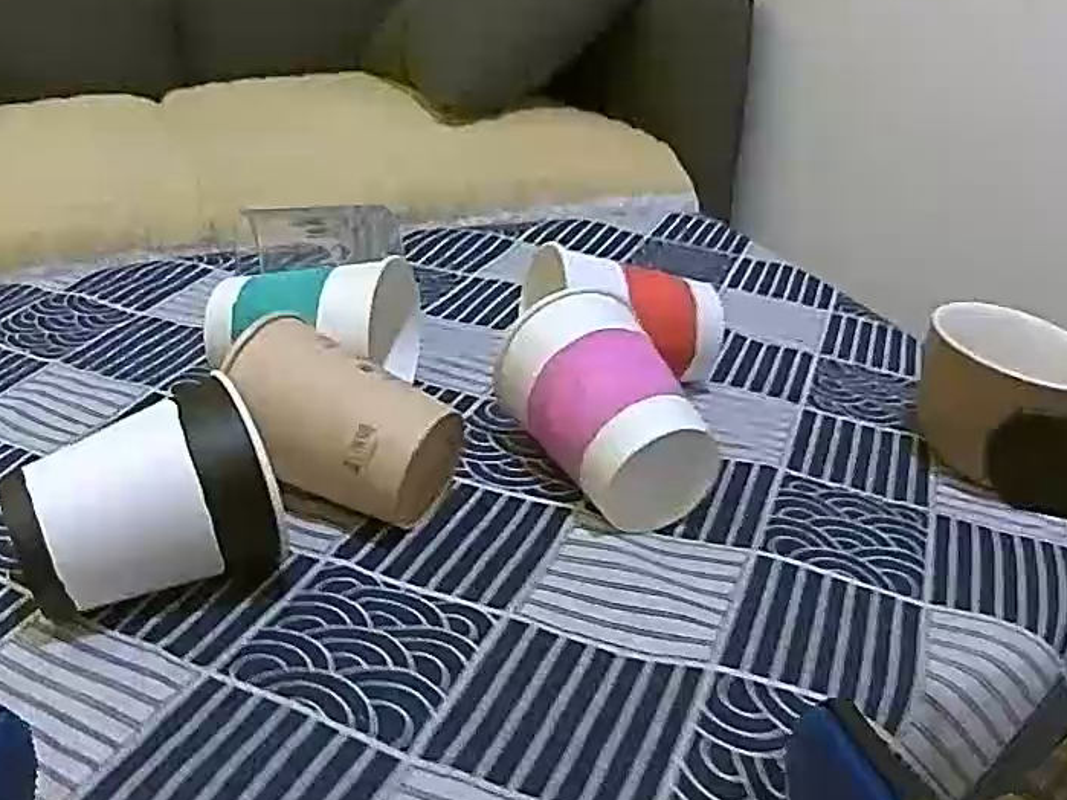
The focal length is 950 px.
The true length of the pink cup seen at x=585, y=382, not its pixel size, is 4.3 inches.
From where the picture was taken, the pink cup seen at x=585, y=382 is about 14.7 inches away.
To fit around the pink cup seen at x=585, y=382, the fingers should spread 2.4 inches.
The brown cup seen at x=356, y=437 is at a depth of 13.9 inches.
